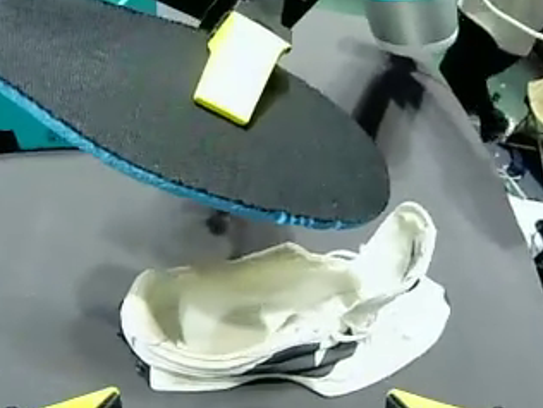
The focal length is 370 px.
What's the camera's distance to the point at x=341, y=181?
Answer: 14.1 centimeters
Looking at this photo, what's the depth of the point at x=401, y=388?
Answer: 30.1 centimeters
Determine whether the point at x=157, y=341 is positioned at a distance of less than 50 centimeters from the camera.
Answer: yes
